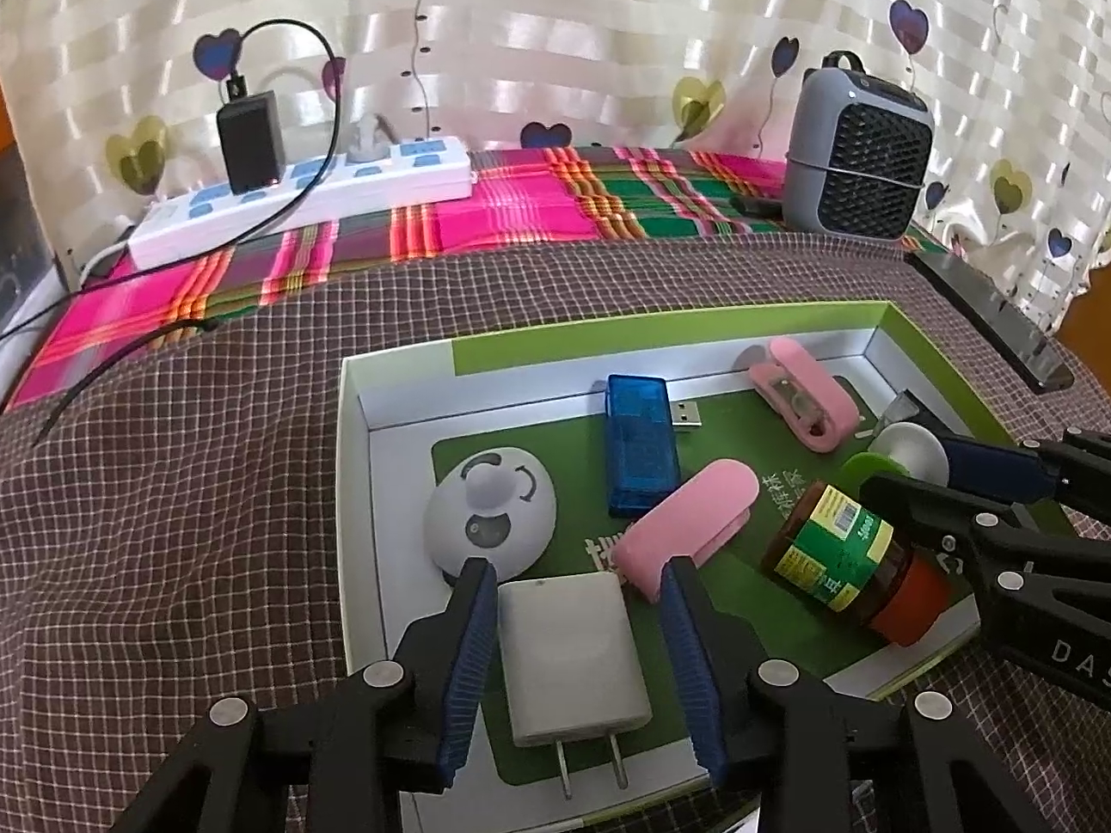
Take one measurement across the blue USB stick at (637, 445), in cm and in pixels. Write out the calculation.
Real span ≈ 2.3 cm
Edge pixels: (605, 446), (675, 444)
Span in pixels = √((675 - 605)² + (446 - 444)²) = 70 px
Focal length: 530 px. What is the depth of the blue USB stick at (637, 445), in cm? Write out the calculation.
Depth = focal length · real span / span in pixels = 530 · 2.3 / 70 = 17.4 cm
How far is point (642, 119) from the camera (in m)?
0.414
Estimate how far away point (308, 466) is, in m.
0.170
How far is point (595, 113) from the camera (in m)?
0.401
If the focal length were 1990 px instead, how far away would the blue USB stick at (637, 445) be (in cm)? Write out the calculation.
Depth = focal length · real span / span in pixels = 1990 · 2.3 / 70 = 65.4 cm
